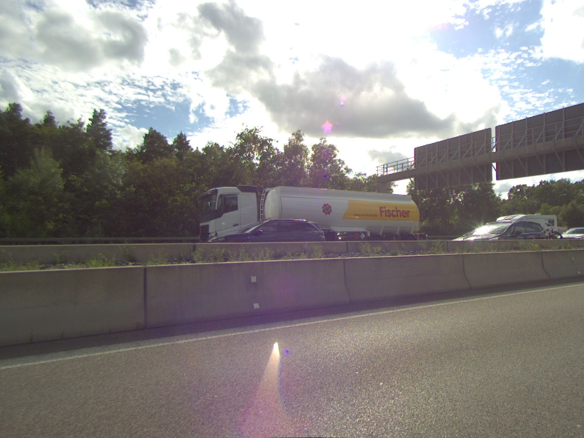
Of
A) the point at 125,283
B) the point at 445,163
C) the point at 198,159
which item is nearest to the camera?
the point at 125,283

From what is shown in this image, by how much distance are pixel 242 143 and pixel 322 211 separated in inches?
783

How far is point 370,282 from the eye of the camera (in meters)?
7.12

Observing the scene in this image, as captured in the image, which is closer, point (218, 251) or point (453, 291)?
point (218, 251)

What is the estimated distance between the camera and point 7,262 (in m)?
5.06

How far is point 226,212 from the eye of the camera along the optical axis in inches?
648

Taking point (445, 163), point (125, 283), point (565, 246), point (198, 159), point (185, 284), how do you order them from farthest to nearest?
point (198, 159) → point (445, 163) → point (565, 246) → point (185, 284) → point (125, 283)

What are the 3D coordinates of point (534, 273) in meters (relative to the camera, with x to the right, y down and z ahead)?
(6.81, 1.46, 9.71)

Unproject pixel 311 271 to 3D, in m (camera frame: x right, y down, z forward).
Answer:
(0.37, 0.92, 6.53)

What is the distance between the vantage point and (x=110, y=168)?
30.8m

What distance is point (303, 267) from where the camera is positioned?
21.2ft

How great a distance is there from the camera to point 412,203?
22.1 meters

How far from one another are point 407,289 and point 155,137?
2083 inches

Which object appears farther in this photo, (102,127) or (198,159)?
(102,127)

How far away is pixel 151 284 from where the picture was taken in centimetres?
531

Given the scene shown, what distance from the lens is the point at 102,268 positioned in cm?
505

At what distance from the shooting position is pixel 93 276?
499 cm

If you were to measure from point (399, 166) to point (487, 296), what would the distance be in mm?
31817

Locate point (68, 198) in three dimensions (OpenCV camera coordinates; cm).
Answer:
(-1737, -156, 2904)

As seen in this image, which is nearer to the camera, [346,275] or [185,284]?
[185,284]

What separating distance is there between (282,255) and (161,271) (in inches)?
96.9

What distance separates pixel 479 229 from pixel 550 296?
49617 mm

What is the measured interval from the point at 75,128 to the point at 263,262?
187 ft
